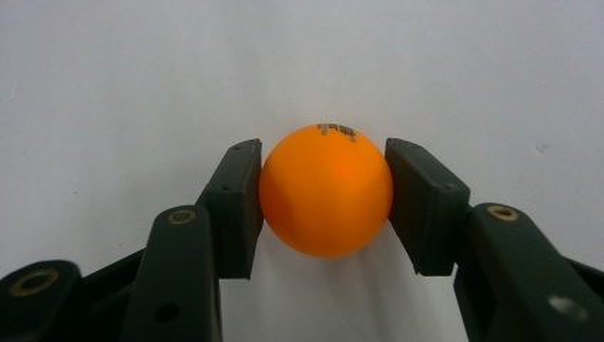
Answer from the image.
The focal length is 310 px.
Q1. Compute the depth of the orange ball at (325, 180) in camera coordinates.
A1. It's roughly 8.5 centimeters from the lens.

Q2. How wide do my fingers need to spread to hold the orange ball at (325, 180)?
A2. It's about 4.0 centimeters across.

